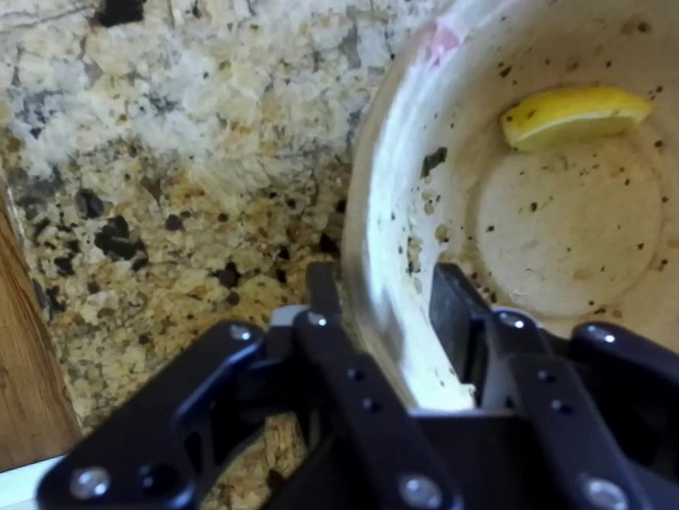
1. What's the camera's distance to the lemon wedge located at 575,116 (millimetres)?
202
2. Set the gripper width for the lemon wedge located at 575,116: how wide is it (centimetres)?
2
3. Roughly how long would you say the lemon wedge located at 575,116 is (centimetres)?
6
